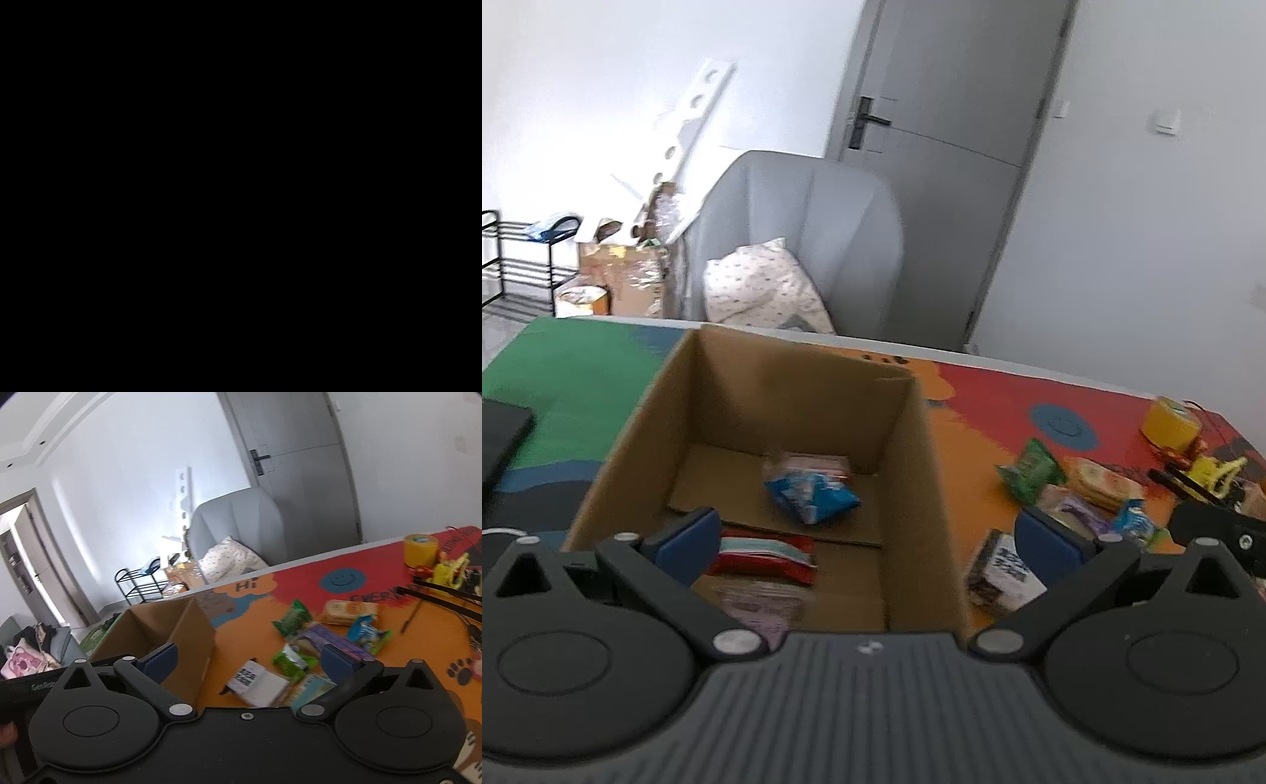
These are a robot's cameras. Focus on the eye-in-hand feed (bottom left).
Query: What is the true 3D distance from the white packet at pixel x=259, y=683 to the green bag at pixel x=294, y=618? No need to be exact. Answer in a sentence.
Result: Going straight from the white packet at pixel x=259, y=683 to the green bag at pixel x=294, y=618 covers 5in.
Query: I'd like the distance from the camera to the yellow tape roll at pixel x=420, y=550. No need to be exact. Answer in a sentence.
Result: The scene depth at the yellow tape roll at pixel x=420, y=550 is 13in.
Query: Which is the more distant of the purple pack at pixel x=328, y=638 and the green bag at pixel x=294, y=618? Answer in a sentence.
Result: Of the purple pack at pixel x=328, y=638 and the green bag at pixel x=294, y=618, the one farther from the camera is the green bag.
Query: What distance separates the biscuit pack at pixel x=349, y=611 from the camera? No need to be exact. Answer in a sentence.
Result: The scene depth at the biscuit pack at pixel x=349, y=611 is 12in.
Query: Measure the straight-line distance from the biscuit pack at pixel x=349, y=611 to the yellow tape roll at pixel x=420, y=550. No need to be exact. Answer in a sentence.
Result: The distance from the biscuit pack at pixel x=349, y=611 to the yellow tape roll at pixel x=420, y=550 is 9in.
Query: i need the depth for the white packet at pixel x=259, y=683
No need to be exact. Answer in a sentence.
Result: The distance from the camera to the white packet at pixel x=259, y=683 is 10in.
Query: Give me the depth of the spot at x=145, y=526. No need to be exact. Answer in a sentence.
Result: The estimated depth of the spot at x=145, y=526 from the camera is 79in.
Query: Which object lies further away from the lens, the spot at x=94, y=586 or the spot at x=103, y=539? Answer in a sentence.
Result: Between the spot at x=94, y=586 and the spot at x=103, y=539, the object deeper in the scene is the spot at x=94, y=586.
